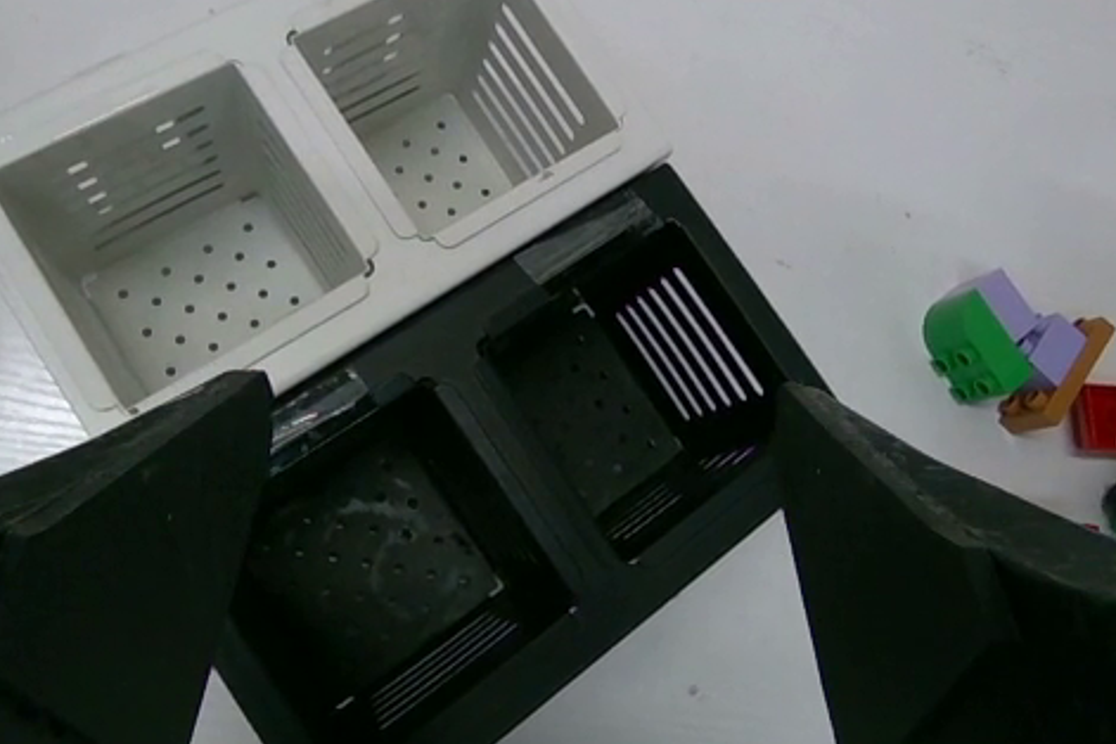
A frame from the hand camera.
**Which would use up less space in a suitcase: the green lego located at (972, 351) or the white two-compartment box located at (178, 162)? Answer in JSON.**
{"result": "the green lego"}

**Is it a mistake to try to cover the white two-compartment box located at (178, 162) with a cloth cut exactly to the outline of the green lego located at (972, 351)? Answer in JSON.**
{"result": "yes"}

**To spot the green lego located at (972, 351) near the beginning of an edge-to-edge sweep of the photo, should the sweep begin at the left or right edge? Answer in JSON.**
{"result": "right"}

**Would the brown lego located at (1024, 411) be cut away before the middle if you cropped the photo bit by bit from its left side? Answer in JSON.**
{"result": "no"}

